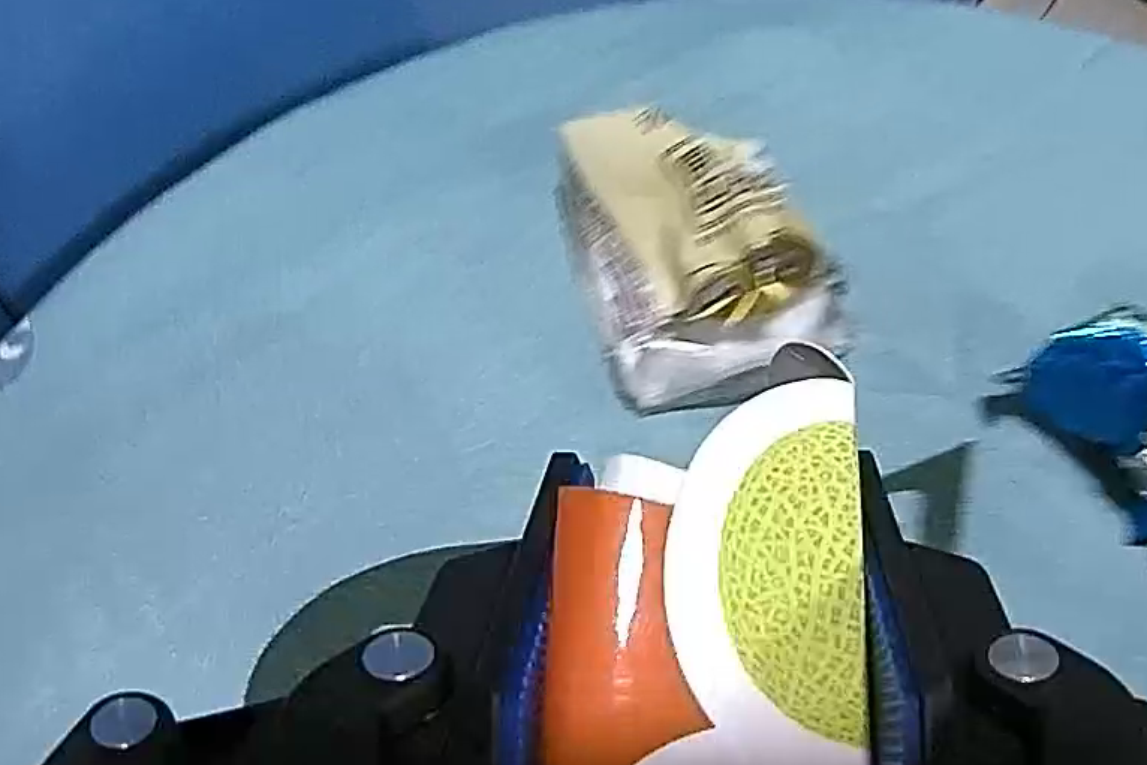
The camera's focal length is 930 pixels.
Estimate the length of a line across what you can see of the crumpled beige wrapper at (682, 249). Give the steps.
Physical size ~ 5.5 cm
Edge pixels: (582, 282), (799, 212)
Size in the image = sqrt((799 - 582)**2 + (282 - 212)**2) = 228 px
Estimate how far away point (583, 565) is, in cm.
9.0
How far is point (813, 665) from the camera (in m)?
0.09
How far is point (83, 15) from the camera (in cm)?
22.8
